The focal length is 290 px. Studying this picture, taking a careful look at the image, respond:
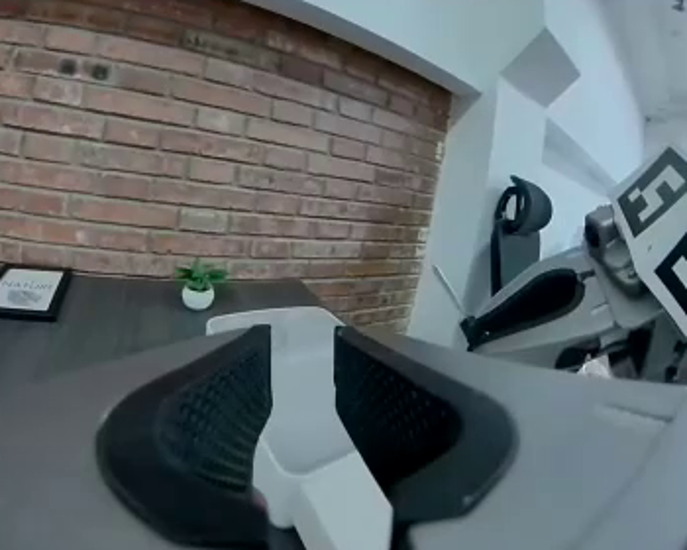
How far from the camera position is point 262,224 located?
2.320 ft

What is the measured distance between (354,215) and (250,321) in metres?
0.524

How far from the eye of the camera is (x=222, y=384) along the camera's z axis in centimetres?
8.9

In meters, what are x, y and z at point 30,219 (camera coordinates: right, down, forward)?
(-0.639, -0.067, 0.414)

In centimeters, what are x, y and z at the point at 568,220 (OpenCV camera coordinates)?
(168.0, -30.0, 196.8)

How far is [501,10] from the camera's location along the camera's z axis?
0.668 meters

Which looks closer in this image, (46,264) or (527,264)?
(46,264)

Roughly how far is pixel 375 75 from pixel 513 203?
2.027 ft

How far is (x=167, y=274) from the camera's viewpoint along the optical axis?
2.050 ft

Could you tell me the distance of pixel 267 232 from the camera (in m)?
0.724

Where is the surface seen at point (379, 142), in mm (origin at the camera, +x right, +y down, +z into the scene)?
(115, -383, 812)

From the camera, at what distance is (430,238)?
1068 millimetres

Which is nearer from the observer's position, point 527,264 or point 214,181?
point 214,181

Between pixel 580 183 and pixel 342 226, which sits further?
pixel 580 183

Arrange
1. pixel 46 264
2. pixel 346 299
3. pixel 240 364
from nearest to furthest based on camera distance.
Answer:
pixel 240 364 < pixel 46 264 < pixel 346 299

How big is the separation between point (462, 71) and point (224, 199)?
78.0 cm

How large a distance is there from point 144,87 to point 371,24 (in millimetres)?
536

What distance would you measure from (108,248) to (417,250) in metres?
0.931

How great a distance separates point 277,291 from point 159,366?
0.662 m

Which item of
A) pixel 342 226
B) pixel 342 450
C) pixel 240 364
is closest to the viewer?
pixel 240 364

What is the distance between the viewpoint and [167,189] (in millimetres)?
552

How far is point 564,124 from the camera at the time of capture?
123.6 centimetres

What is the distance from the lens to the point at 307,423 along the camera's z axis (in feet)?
0.933
